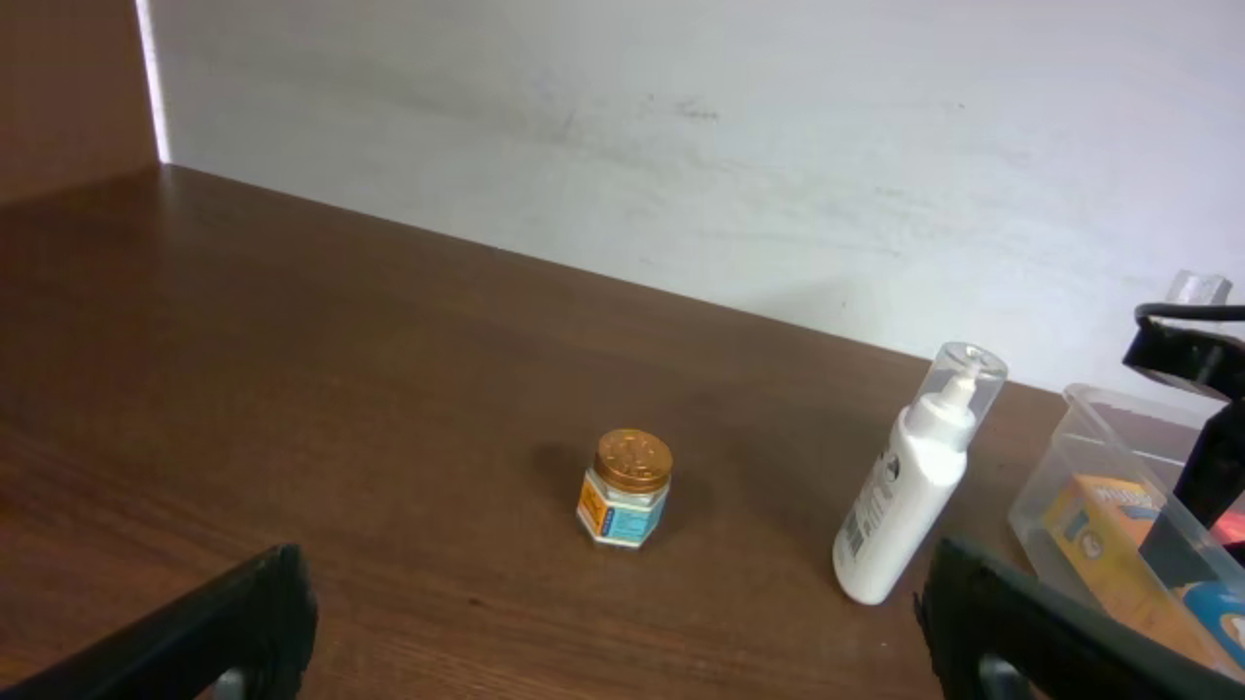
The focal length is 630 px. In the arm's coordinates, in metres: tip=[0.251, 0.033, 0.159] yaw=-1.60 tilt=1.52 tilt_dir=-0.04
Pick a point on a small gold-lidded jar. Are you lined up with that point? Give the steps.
Small gold-lidded jar: at (625, 489)
Spot straight below the gripper: below the image
Gap right in the image ≈ 0.027 m
Gap up in the image ≈ 0.165 m
Image right, in the arm's axes = (cos(yaw), sin(yaw)) = (cos(-1.60), sin(-1.60)) = (-0.029, -1.000)
Image up, in the arm's axes = (-sin(yaw), cos(yaw)) = (1.000, -0.029)
Move = gap right · image right + gap up · image up = 0.027 · (-0.029, -1.000) + 0.165 · (1.000, -0.029) = (0.164, -0.032) m
New position = tip + move = (0.251, 0.033) + (0.164, -0.032) = (0.415, 0.001) m
Length of the move = √(0.164² + (-0.032)²) = 0.167 m
Lined up (within 0.02 m)? 0.167 ≥ 0.02, so no
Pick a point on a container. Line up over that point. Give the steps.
Container: at (1121, 551)
Spot straight below the gripper: below the image
Gap right in the image ≈ 0.272 m
Gap up in the image ≈ 0.154 m
Image right, in the arm's axes = (cos(yaw), sin(yaw)) = (cos(-1.60), sin(-1.60)) = (-0.029, -1.000)
Image up, in the arm's axes = (-sin(yaw), cos(yaw)) = (1.000, -0.029)
Move = gap right · image right + gap up · image up = 0.272 · (-0.029, -1.000) + 0.154 · (1.000, -0.029) = (0.146, -0.276) m
New position = tip + move = (0.251, 0.033) + (0.146, -0.276) = (0.397, -0.243) m
Length of the move = √(0.146² + (-0.276)²) = 0.312 m
Lined up before the move (within 0.02 m)? 0.312 ≥ 0.02, so no
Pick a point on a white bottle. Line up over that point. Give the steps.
White bottle: at (919, 467)
Spot straight below the gripper: below the image
Gap right in the image ≈ 0.152 m
Gap up in the image ≈ 0.154 m
Image right, in the arm's axes = (cos(yaw), sin(yaw)) = (cos(-1.60), sin(-1.60)) = (-0.029, -1.000)
Image up, in the arm's axes = (-sin(yaw), cos(yaw)) = (1.000, -0.029)
Move = gap right · image right + gap up · image up = 0.152 · (-0.029, -1.000) + 0.154 · (1.000, -0.029) = (0.150, -0.156) m
New position = tip + move = (0.251, 0.033) + (0.150, -0.156) = (0.401, -0.123) m
Length of the move = √(0.150² + (-0.156)²) = 0.216 m
Lined up before the move (within 0.02 m)? 0.216 ≥ 0.02, so no
